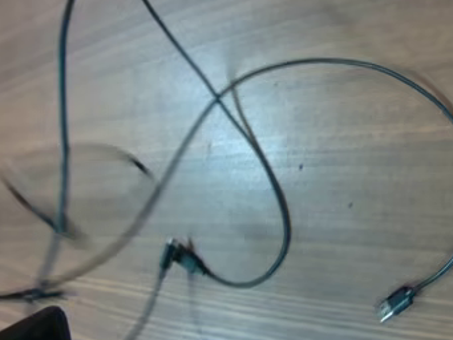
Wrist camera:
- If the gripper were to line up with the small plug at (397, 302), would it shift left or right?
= right
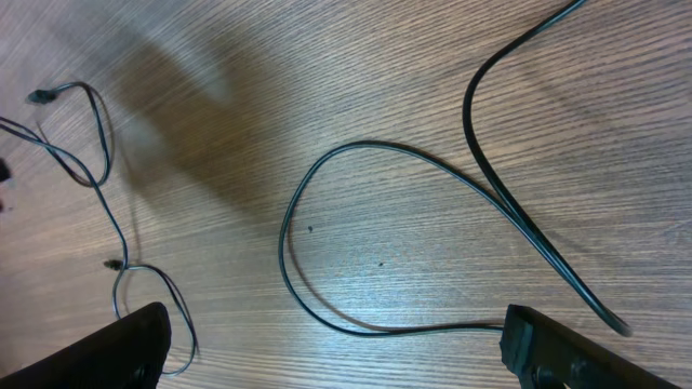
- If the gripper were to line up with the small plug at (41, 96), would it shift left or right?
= left
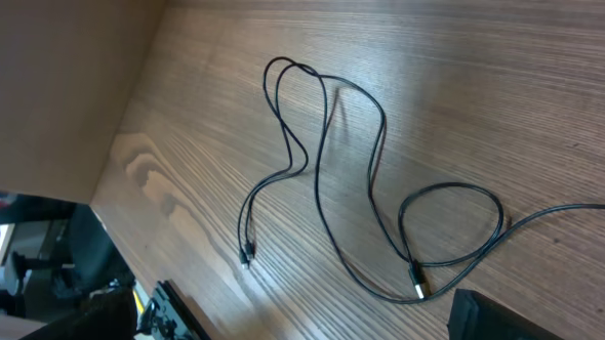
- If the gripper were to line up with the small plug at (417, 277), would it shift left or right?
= right
